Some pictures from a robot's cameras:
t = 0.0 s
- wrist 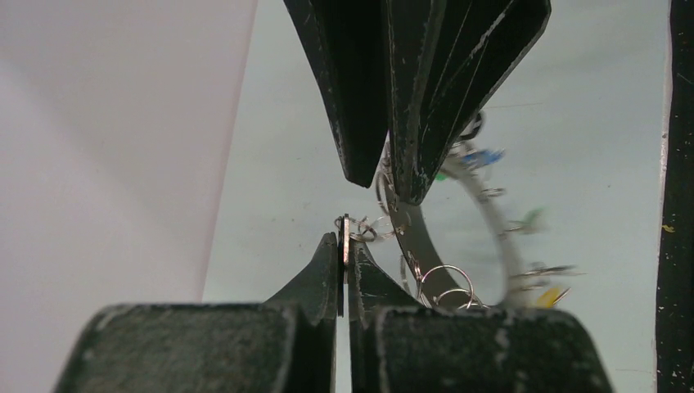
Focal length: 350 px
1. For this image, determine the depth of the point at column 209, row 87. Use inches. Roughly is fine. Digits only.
29
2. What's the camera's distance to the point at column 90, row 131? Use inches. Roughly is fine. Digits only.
23
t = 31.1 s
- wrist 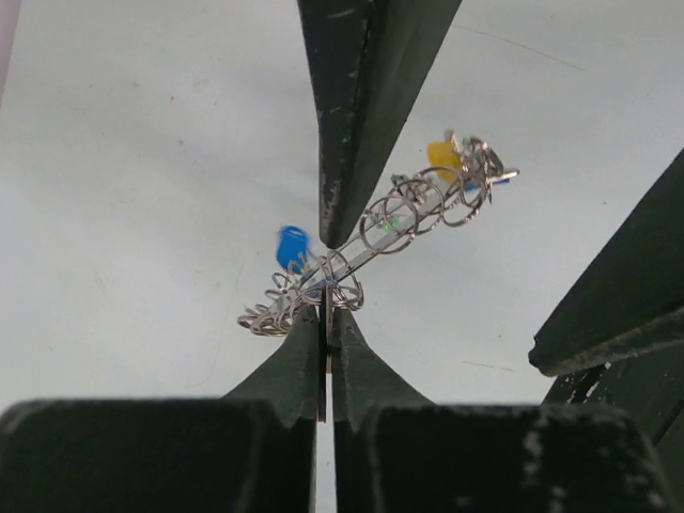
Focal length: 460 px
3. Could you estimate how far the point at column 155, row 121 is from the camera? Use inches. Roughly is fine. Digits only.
19
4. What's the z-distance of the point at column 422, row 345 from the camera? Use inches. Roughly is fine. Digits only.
17
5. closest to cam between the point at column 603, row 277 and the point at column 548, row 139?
point at column 603, row 277
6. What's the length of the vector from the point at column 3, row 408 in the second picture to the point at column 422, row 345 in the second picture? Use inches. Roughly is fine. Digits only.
24
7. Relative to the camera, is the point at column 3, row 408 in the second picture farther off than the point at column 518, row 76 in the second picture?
yes
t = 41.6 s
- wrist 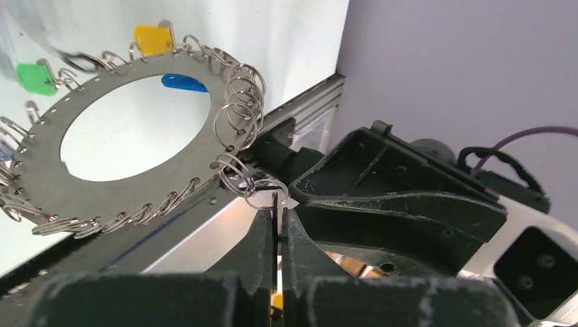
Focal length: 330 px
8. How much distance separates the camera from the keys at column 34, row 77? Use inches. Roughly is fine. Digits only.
10
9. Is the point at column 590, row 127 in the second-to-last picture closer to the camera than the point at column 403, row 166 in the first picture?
no
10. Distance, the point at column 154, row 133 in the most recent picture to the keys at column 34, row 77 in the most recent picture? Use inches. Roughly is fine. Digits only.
6
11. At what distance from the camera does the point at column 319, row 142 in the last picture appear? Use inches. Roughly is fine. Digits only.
34
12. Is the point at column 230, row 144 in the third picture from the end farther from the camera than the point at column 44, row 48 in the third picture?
yes
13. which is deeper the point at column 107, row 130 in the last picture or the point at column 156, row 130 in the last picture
point at column 156, row 130 in the last picture
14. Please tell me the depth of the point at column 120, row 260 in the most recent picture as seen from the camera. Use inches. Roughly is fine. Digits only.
17
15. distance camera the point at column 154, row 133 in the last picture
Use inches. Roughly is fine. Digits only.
16
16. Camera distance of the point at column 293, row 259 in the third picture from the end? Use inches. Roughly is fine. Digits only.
22
